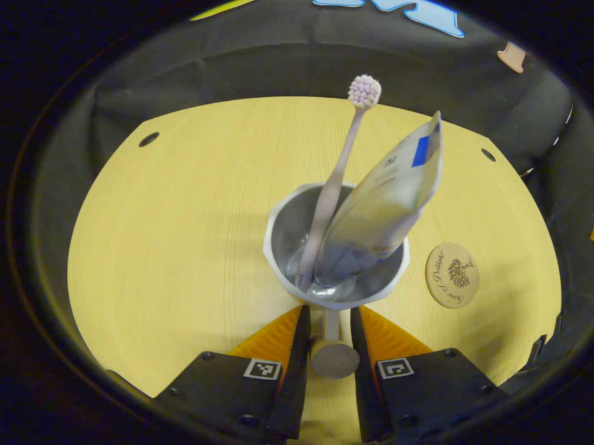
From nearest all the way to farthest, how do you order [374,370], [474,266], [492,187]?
[374,370] < [474,266] < [492,187]

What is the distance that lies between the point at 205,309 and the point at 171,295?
53mm

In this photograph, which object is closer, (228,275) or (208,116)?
(228,275)

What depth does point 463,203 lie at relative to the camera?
0.255 meters

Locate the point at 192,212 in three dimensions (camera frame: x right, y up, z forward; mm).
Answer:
(-145, 16, 247)

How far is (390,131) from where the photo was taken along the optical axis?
13.80 inches

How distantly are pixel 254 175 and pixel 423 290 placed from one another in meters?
0.287

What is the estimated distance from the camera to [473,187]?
27.7cm

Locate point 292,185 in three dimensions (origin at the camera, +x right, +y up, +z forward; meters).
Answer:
(-0.006, 0.057, 0.268)

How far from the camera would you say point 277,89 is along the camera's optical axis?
412mm

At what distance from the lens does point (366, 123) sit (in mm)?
361

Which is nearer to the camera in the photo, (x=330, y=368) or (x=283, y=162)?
(x=330, y=368)

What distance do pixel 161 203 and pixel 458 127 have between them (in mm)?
802

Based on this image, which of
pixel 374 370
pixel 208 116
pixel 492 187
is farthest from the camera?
pixel 208 116

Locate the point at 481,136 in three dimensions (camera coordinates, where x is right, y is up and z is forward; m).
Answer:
(0.629, 0.364, 0.404)

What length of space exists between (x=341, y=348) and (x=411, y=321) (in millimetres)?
147

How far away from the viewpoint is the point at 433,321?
167mm

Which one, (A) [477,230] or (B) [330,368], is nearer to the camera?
(B) [330,368]

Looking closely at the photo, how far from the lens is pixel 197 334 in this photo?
169mm

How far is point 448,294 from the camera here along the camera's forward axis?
7.11 inches

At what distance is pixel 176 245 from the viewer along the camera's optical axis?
8.76 inches

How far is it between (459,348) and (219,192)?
41.2 centimetres

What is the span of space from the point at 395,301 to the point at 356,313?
0.093m
